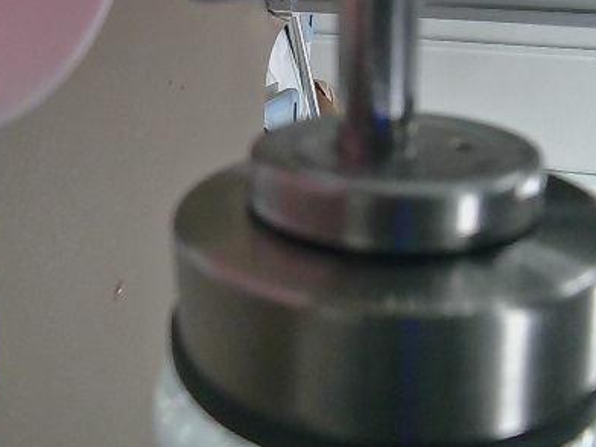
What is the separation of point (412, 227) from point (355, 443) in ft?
0.172

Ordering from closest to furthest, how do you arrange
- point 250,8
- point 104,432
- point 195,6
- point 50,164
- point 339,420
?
point 339,420 → point 50,164 → point 104,432 → point 195,6 → point 250,8

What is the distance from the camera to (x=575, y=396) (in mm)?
214

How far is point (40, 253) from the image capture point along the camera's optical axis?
0.303 metres

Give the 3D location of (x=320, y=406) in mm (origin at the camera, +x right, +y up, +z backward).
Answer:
(5, -42, -166)

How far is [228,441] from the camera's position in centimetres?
21.9

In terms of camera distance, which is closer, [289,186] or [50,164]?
[289,186]

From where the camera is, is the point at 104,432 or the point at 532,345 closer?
the point at 532,345

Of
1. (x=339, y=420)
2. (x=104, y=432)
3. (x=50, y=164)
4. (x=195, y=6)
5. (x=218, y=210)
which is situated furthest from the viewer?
(x=195, y=6)

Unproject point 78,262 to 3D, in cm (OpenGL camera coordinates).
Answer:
(-10.5, -1.8, -33.7)

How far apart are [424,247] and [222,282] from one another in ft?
0.167

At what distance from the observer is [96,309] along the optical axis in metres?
0.361

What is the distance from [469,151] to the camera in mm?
198

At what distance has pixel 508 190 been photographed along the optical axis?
181 millimetres

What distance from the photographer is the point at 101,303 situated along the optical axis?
365 mm

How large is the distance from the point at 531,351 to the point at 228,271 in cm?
7.8

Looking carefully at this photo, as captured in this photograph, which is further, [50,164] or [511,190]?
[50,164]

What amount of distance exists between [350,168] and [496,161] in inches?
1.66

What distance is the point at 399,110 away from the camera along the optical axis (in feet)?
0.598

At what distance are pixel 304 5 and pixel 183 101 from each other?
0.182 metres

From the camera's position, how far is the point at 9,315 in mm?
288

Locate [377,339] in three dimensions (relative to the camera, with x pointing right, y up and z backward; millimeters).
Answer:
(18, -26, -158)

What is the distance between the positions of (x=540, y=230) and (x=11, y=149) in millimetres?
197
